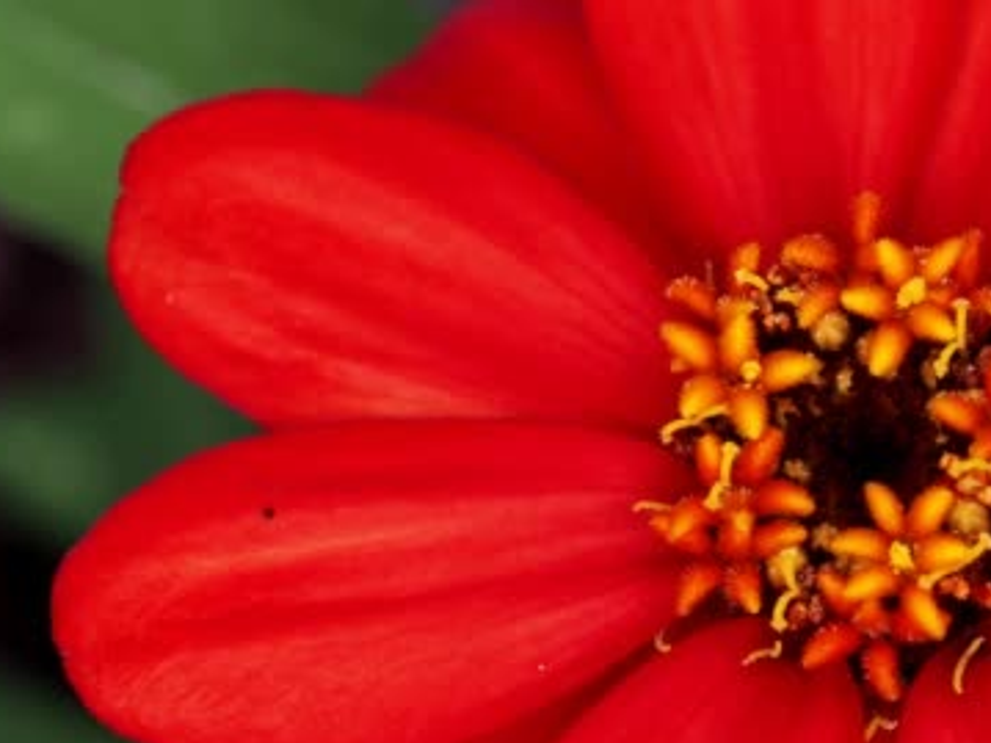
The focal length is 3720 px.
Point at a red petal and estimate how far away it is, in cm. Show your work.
Location: (365, 589)
Edge pixels: (62, 644), (652, 539)
Size in pixels = √((652 − 62)² + (644 − 539)²) = 599 px
Actual size ≈ 1.8 cm
Depth = focal length × actual size ÷ size in pixels = 3720 × 1.8 ÷ 599 = 11.2 cm
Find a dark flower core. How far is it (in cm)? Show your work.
Location: (862, 448)
Edge pixels: (812, 238), (901, 697)
Size in pixels = √((901 − 812)² + (697 − 238)²) = 468 px
Actual size ≈ 1.4 cm
Depth = focal length × actual size ÷ size in pixels = 3720 × 1.4 ÷ 468 = 11.1 cm
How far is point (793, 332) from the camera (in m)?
0.12
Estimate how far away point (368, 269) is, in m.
0.11
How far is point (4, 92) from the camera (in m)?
0.14
